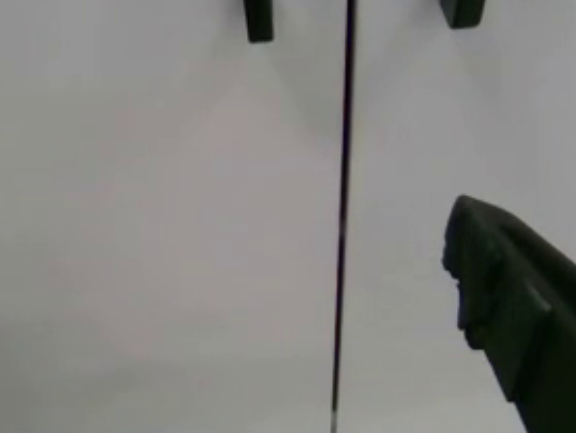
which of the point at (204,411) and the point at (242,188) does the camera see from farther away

point at (204,411)

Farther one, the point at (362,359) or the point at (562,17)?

point at (362,359)

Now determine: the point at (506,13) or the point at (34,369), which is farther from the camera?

point at (34,369)

